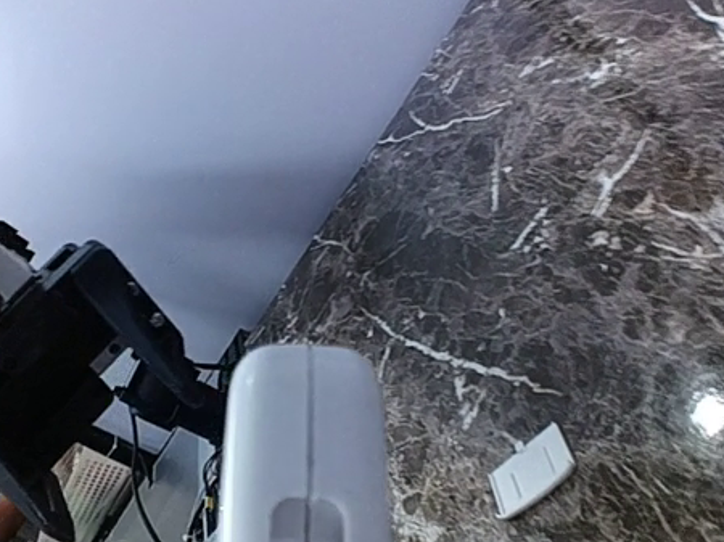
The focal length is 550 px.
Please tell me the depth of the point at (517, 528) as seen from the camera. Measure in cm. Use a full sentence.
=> Relative to the camera, the point at (517, 528) sits at a depth of 25.7 cm.
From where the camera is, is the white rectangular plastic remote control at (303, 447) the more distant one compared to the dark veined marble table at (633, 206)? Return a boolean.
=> false
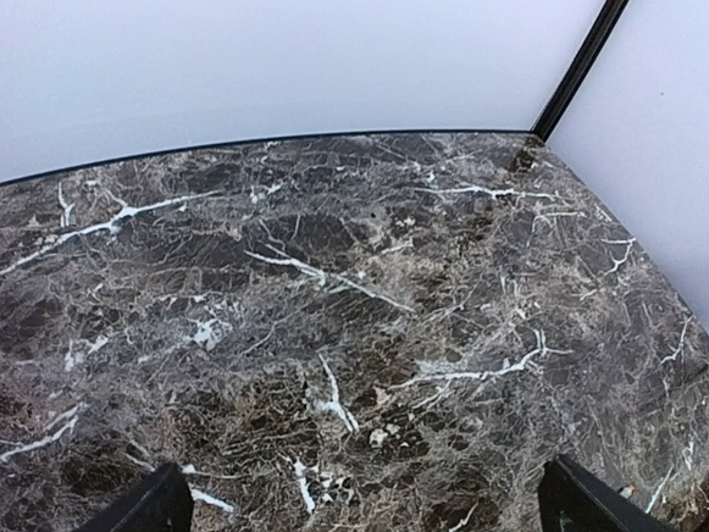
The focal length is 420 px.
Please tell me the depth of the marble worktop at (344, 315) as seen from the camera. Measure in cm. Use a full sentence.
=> Relative to the camera, the marble worktop at (344, 315) sits at a depth of 37.3 cm.
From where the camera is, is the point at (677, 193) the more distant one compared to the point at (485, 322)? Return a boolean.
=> true
